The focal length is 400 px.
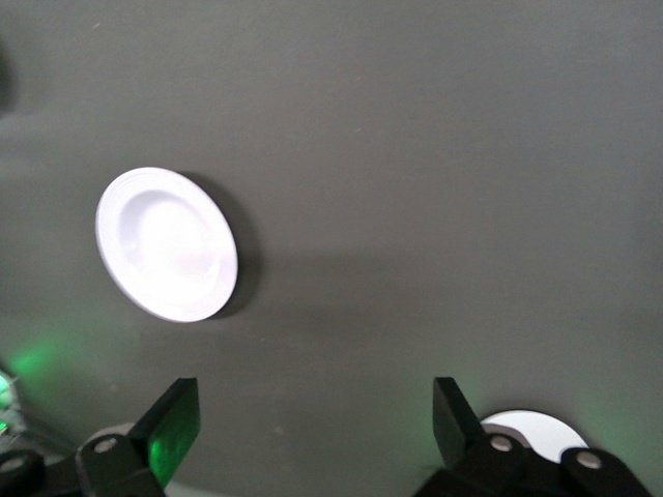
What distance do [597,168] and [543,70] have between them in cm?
10.8

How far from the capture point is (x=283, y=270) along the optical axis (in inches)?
21.08

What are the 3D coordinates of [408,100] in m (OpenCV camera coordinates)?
(0.077, -0.156, 0.418)

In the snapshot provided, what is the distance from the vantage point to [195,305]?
1.855 ft

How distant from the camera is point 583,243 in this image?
416mm

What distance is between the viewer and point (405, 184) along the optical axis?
0.449 metres

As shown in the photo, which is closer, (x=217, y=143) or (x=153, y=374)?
(x=217, y=143)

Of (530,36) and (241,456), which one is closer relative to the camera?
(530,36)

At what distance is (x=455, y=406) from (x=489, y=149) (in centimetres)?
34.7

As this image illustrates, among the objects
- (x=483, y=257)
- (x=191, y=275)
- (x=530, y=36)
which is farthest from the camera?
(x=191, y=275)

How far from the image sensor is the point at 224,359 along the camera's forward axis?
0.623 m

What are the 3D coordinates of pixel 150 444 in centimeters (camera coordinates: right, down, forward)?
(-5.4, 5.7, 11.6)

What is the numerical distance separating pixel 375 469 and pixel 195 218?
0.456m

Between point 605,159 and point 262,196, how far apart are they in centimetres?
37.4

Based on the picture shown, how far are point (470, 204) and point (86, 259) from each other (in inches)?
23.04

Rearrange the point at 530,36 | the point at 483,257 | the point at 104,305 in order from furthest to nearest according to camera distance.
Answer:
1. the point at 104,305
2. the point at 483,257
3. the point at 530,36

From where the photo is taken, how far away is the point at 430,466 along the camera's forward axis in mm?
574

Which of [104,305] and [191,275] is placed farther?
[104,305]

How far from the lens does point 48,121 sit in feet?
1.855

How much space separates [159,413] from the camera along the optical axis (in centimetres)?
12.4

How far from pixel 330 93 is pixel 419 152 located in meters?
0.116

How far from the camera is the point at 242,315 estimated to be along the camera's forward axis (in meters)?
0.582

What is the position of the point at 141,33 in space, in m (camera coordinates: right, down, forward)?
(-0.233, -0.261, 0.479)
